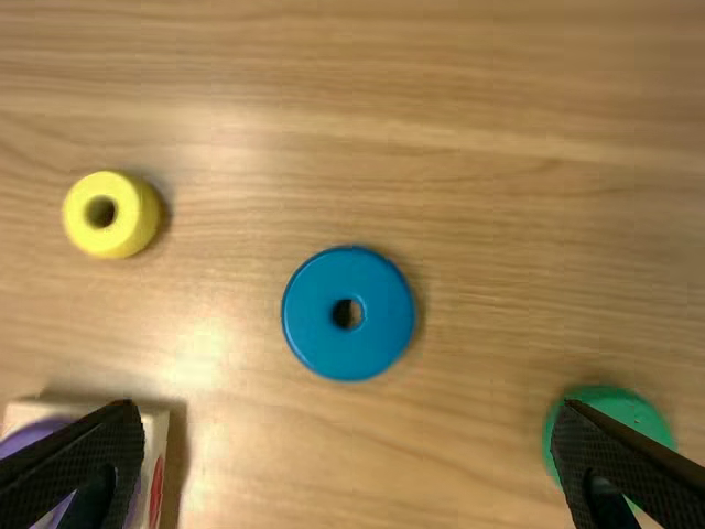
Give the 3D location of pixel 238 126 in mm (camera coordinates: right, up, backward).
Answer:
(-60, 79, -241)

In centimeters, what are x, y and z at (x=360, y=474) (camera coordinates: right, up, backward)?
(0.8, -10.8, -22.1)

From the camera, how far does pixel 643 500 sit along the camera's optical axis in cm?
6.5

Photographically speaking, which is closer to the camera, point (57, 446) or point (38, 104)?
point (57, 446)

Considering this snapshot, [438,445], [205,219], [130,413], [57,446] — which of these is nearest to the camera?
[57,446]

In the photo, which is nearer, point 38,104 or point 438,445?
point 438,445

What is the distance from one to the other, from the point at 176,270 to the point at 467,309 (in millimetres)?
159

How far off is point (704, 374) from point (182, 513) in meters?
0.277

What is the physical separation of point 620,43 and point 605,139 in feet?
0.172

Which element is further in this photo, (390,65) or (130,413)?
(390,65)

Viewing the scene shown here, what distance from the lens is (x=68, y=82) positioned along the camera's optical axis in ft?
0.831

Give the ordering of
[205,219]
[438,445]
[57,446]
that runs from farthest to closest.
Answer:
[205,219]
[438,445]
[57,446]

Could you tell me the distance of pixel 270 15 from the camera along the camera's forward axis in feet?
0.798

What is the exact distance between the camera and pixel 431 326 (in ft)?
0.730

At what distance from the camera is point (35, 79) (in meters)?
0.256

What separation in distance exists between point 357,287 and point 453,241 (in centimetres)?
5.8

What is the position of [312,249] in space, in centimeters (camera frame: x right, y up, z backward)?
(-1.8, 0.9, -23.2)

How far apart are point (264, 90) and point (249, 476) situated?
212mm

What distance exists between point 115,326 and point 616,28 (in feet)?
1.041

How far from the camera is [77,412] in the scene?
220 millimetres

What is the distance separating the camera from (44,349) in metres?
0.243

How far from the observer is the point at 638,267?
215 mm

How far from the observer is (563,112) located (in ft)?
0.733
